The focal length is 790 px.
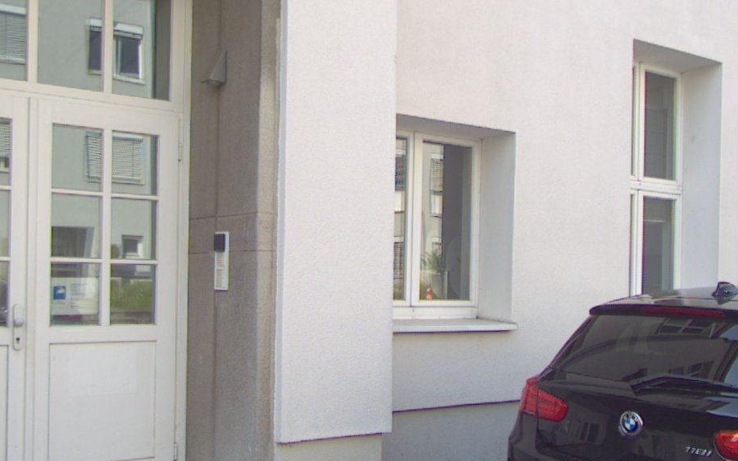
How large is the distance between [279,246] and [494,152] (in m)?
2.60

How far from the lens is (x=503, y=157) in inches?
252

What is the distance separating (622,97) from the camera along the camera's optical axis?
7.86 metres

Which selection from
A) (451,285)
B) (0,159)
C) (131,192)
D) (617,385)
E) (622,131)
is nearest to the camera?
(617,385)

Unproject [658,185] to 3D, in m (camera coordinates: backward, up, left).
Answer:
(-8.17, 0.41, -2.82)

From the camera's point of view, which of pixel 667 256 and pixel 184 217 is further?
pixel 667 256

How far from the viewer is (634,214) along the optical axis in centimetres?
798

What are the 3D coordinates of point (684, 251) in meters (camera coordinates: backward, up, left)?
(-8.24, -0.21, -3.12)

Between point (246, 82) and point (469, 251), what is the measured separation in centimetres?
276

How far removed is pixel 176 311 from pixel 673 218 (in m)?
5.50

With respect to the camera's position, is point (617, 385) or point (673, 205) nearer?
point (617, 385)

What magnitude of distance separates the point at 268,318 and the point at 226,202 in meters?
0.70

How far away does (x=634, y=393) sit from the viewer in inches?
139

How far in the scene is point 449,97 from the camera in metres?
5.98

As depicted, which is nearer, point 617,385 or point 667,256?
point 617,385

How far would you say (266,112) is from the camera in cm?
446

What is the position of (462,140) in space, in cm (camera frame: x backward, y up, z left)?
(-667, 70, -75)

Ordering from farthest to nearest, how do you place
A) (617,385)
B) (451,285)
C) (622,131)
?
1. (622,131)
2. (451,285)
3. (617,385)

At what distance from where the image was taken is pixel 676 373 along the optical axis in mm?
3394

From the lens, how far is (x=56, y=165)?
8.30 meters

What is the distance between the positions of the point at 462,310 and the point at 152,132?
2.98 m

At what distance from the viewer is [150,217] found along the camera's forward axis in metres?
4.81

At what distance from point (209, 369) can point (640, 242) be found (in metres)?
6.14
